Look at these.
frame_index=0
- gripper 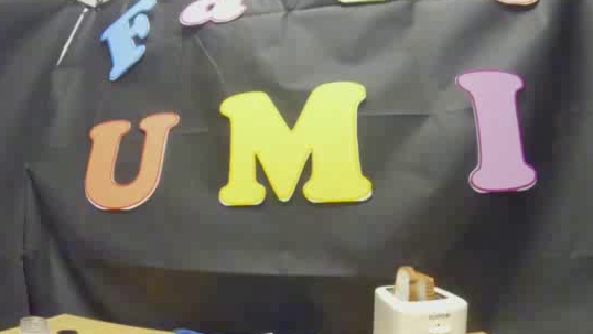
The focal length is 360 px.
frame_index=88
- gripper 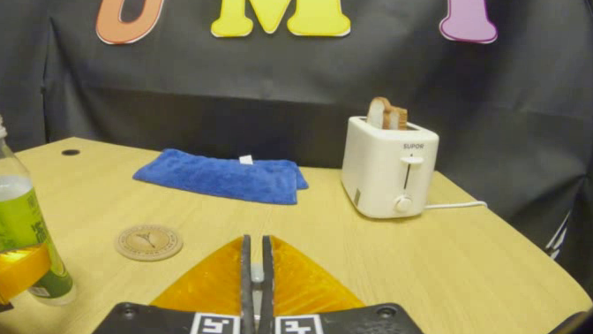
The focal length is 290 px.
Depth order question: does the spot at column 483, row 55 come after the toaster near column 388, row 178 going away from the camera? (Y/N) Y
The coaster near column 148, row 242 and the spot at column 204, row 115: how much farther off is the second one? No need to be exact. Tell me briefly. Around 42 centimetres, I think.
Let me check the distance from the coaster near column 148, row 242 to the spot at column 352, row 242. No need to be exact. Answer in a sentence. That's roughly 29 centimetres.
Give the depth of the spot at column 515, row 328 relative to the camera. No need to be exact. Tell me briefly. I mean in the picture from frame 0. Around 64 centimetres.
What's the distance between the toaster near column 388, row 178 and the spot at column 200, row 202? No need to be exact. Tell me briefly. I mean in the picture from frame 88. Just about 32 centimetres.
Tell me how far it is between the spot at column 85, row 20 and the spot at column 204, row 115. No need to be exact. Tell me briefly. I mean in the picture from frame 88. Just about 69 centimetres.
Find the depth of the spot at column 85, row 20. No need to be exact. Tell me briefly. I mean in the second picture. 73 centimetres, roughly.
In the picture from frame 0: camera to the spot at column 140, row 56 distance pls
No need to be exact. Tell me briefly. Maybe 110 centimetres.
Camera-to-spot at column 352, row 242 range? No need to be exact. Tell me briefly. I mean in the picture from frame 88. Around 41 centimetres.
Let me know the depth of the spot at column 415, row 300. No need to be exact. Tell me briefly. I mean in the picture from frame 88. About 28 centimetres.
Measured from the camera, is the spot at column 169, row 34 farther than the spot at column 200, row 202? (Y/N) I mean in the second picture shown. Y
